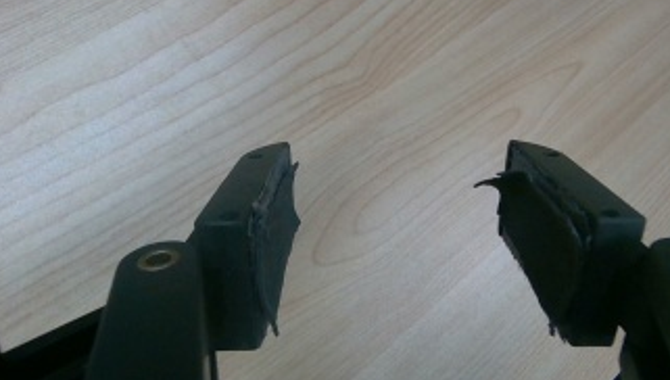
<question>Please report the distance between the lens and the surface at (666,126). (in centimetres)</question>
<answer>The estimated depth of the surface at (666,126) from the camera is 23.3 centimetres.</answer>
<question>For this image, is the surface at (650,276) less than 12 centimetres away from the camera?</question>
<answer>Yes.</answer>
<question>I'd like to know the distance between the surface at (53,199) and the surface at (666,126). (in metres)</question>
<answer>The distance of the surface at (53,199) from the surface at (666,126) is about 0.296 metres.</answer>
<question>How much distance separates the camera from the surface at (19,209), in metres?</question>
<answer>From where the picture was taken, the surface at (19,209) is about 0.176 metres away.</answer>
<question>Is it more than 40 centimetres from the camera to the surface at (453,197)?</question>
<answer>No.</answer>
